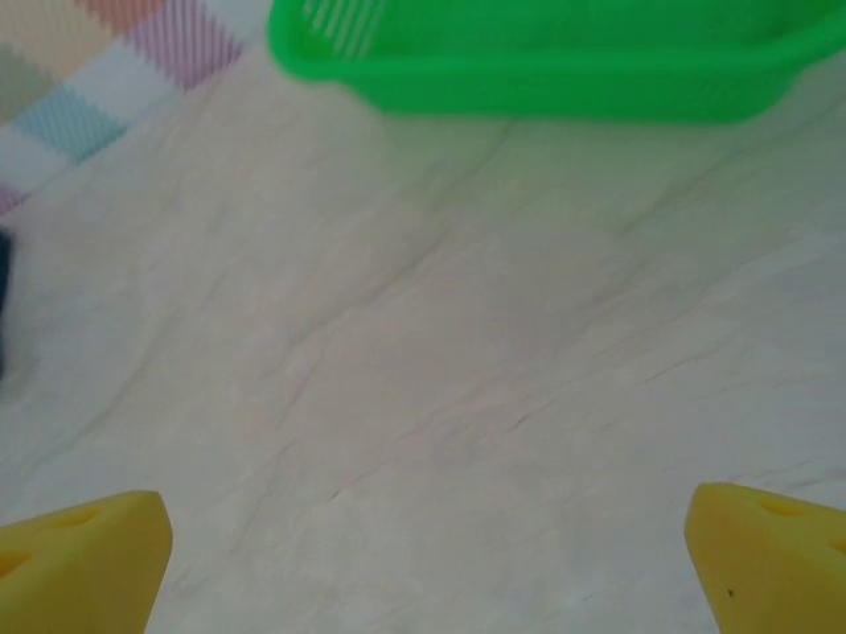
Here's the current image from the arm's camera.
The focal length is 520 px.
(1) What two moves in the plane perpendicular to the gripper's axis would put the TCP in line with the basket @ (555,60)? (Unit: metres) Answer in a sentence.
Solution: In the gripper's frame, pointing the fingers straight at the basket @ (555,60) calls for a shift of 0.073 meters right and 0.075 meters up.
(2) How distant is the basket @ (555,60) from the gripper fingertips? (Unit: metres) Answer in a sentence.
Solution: The distance separating the basket @ (555,60) from the fingertips is 0.270 meters.
